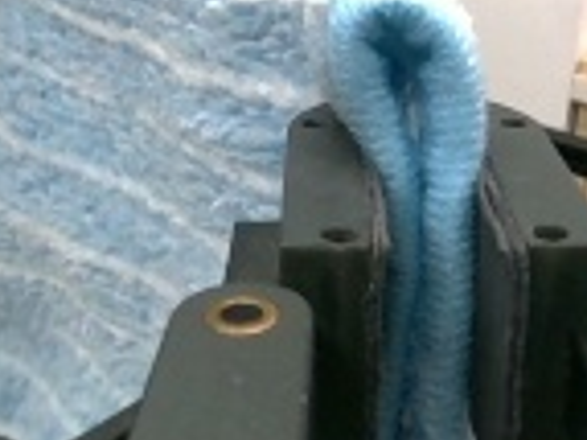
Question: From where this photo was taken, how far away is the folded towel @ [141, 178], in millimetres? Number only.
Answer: 162

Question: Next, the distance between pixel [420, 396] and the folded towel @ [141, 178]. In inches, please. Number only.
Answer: 3

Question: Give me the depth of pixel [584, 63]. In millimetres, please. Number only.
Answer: 1306

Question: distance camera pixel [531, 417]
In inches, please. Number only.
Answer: 3

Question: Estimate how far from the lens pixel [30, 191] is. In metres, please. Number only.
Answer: 0.18

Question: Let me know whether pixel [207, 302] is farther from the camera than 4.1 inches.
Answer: no

